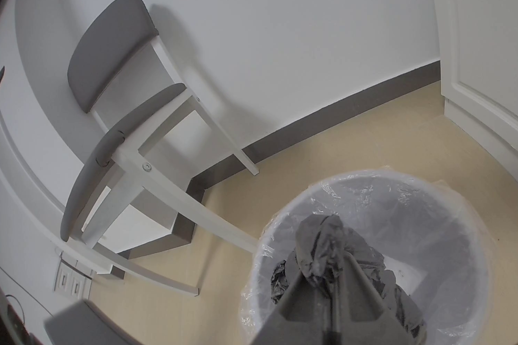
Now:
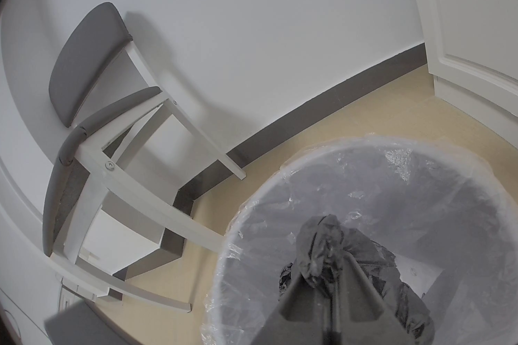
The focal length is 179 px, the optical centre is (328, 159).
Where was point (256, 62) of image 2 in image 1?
[278, 67]
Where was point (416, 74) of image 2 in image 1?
[428, 90]
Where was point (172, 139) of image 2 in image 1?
[190, 131]
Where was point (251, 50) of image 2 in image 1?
[274, 55]
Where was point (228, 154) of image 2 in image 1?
[243, 149]
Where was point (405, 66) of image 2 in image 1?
[419, 81]
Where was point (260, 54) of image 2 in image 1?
[283, 59]
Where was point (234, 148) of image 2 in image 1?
[250, 145]
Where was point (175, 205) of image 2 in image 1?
[188, 192]
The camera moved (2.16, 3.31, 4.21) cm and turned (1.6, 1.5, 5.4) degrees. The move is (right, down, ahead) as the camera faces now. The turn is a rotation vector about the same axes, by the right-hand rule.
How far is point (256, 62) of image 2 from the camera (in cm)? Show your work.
Same point in image 1: (278, 67)
Lens distortion: too large to triangulate
Depth ≈ 49.3 cm
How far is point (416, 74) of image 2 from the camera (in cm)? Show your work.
Same point in image 1: (428, 90)
Lens distortion: too large to triangulate
Depth ≈ 63.3 cm
